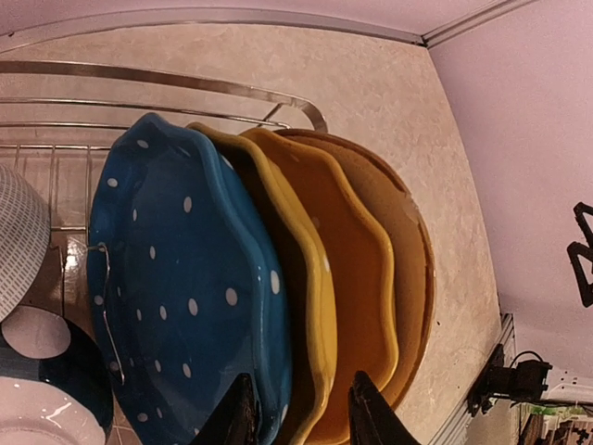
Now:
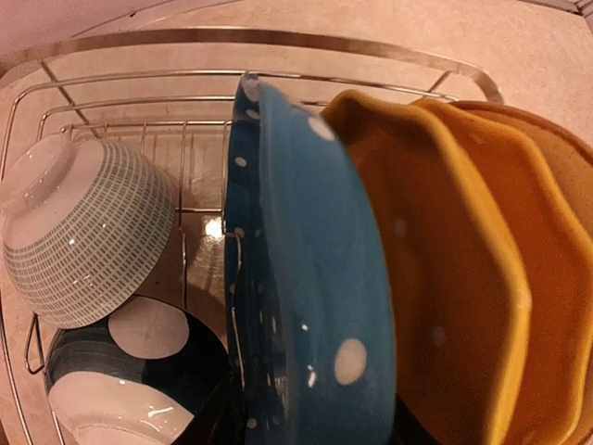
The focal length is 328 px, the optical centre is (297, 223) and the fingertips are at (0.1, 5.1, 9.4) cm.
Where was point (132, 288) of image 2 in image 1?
[20, 296]
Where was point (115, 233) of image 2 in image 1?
[4, 244]
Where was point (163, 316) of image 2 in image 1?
[47, 322]
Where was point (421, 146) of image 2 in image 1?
[247, 165]
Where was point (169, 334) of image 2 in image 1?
[54, 336]
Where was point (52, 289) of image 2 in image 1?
out of view
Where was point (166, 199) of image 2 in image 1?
[42, 215]
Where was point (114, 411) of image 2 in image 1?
[14, 412]
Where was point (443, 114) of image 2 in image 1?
[269, 140]
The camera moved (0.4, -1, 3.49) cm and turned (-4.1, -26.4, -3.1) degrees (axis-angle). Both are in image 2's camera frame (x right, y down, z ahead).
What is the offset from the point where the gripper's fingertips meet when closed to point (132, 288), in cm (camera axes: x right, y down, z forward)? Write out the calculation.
Same point in image 1: (20, 296)
Lens distortion: too large to triangulate
Depth by eye ≈ 13.4 cm
Right of the camera ≈ -7.5 cm
Down from the camera ≈ 3.0 cm
Offset = (right, down, depth) - fingertips = (-7.5, 3.0, 13.4) - (0.1, 5.1, 9.4) = (-7.6, -2.1, 4.0) cm
Would the fingertips close on that exact spot? no
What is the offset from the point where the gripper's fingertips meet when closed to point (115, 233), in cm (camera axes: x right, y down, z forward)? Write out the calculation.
Same point in image 1: (4, 244)
Lens distortion: too large to triangulate
Depth by eye ≈ 12.6 cm
Right of the camera ≈ -7.8 cm
Down from the camera ≈ 0.4 cm
Offset = (right, down, depth) - fingertips = (-7.8, 0.4, 12.6) - (0.1, 5.1, 9.4) = (-7.9, -4.7, 3.2) cm
Would the fingertips close on that exact spot? no
